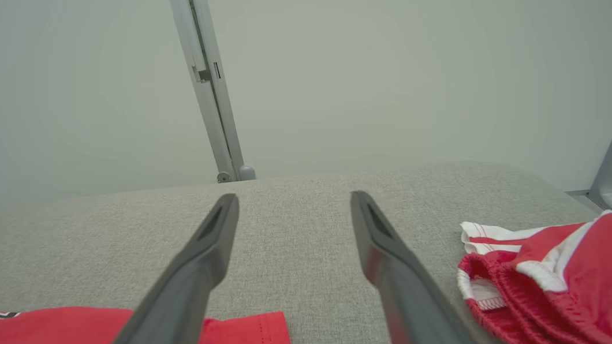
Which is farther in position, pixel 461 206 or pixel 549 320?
pixel 461 206

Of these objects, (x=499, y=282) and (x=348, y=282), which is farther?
(x=348, y=282)

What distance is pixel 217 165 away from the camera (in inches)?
28.65

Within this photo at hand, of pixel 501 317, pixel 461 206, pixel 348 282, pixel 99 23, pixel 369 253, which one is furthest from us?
pixel 99 23

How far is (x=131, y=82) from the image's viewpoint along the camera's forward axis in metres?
0.62

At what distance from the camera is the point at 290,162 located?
0.74m

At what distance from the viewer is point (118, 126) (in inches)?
26.33

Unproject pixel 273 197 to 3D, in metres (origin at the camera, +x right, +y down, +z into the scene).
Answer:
(-0.040, 0.032, 0.359)

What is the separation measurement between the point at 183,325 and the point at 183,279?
12mm

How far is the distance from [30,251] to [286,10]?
0.57 m

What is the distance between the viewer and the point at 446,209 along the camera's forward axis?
0.31 metres

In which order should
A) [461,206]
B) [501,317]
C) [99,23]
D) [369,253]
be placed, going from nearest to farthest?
[369,253] → [501,317] → [461,206] → [99,23]

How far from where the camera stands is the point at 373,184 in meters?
0.37

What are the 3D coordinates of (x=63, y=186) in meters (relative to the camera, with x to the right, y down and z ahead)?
(-0.686, 0.041, 0.743)

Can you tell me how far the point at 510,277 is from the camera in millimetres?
187

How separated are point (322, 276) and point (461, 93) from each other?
1.952ft

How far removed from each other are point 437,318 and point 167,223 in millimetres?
321

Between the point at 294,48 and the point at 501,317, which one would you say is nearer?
the point at 501,317

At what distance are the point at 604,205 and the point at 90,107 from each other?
1.30 meters

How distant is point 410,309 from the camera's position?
0.07 metres

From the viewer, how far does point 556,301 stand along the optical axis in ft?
0.53

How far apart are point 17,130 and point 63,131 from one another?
0.441ft

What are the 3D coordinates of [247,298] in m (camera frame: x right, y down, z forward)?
(-0.046, 0.100, 0.220)
